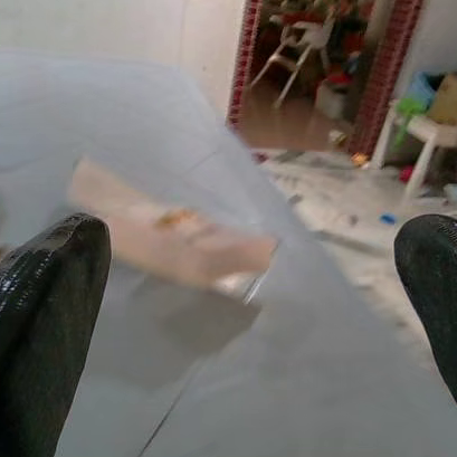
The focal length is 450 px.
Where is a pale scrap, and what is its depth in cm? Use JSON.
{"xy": [172, 232], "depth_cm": 27.4}
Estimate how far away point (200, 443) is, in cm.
18.0
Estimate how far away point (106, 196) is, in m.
0.303
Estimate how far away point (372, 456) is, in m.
0.186
